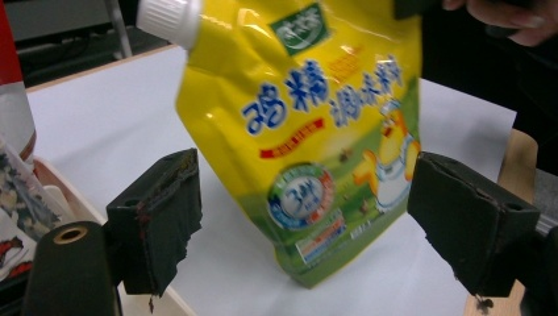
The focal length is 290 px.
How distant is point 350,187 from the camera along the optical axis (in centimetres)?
16.7

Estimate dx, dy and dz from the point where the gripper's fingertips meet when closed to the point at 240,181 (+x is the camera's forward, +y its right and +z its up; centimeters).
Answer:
(2.6, -2.9, -0.4)

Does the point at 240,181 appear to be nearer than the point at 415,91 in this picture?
Yes

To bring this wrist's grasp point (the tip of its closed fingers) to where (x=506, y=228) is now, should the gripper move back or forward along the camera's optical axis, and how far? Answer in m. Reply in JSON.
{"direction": "back", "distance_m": 0.051}

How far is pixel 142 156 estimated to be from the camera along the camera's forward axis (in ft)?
0.945

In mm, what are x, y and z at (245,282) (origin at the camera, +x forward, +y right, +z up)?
(204, -24, -89)

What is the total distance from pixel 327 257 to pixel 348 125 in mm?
86

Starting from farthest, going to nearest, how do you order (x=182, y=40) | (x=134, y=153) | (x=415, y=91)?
(x=134, y=153) > (x=415, y=91) > (x=182, y=40)

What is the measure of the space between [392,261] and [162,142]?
9.81 inches

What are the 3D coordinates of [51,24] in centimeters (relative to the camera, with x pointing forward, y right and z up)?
(135.4, -108.6, 64.0)

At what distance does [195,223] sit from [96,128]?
293 millimetres

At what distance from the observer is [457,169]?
0.264ft

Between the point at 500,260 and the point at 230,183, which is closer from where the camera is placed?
the point at 500,260

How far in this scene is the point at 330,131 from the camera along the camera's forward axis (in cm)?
15.1

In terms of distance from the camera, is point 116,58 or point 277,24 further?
point 116,58

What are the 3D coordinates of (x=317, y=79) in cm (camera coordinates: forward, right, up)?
(14.2, 1.9, 3.9)

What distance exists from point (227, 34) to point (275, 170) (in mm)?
66

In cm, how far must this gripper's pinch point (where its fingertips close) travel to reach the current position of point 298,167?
3.5

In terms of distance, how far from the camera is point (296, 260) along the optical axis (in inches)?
6.68

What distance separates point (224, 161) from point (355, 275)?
14.5 centimetres

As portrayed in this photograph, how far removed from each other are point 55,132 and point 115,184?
11.3 centimetres

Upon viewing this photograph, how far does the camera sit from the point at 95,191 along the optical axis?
9.87 inches

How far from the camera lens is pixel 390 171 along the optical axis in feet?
0.583

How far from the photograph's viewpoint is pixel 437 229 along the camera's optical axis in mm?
82

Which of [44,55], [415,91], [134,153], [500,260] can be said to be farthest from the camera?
[44,55]

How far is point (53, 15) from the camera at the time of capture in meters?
1.336

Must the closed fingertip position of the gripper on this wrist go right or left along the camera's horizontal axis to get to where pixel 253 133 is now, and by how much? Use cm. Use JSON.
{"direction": "left", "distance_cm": 2.2}
